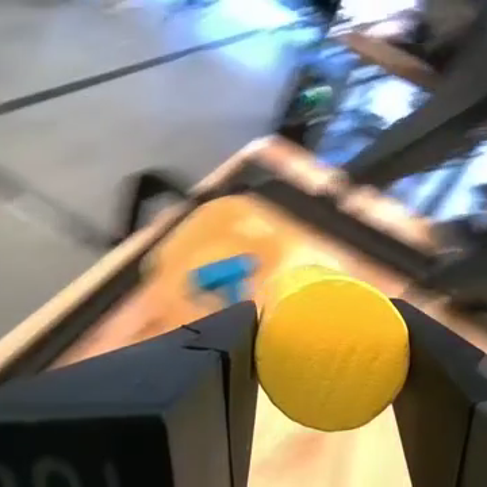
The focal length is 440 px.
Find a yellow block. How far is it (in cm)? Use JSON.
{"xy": [332, 342], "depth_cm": 8.3}
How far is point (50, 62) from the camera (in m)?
2.404
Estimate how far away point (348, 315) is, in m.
0.084
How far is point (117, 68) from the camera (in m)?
2.634
